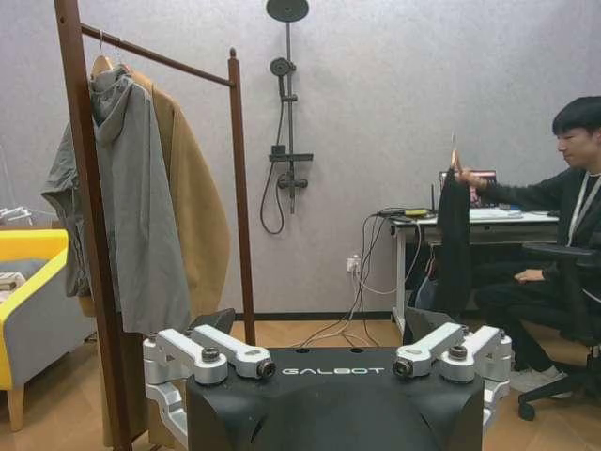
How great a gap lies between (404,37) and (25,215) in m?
2.573

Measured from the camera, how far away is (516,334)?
55.56 inches

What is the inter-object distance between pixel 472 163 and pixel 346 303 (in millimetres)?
1130

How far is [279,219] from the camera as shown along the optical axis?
2.033 m

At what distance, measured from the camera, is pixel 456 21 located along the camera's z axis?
183.4 centimetres

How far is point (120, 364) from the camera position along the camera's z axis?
0.893m

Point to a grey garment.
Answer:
[128, 206]

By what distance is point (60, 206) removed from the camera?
927 mm

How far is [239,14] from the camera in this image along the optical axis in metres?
1.875

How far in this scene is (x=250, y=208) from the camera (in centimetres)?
202.5

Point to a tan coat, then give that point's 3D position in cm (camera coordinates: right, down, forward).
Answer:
(192, 217), at (-23.8, -2.2, 78.7)

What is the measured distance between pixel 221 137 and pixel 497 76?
1.646 meters

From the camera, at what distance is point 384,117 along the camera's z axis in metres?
1.924

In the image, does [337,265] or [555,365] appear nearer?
[555,365]

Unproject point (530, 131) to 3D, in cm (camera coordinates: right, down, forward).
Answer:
(140.0, -56.2, 190.4)

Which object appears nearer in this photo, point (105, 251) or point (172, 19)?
point (105, 251)

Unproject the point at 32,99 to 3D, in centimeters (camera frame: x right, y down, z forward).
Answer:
(-159.1, -78.4, 199.0)

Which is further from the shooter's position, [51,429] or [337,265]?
[337,265]

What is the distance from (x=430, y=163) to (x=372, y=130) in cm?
39.9
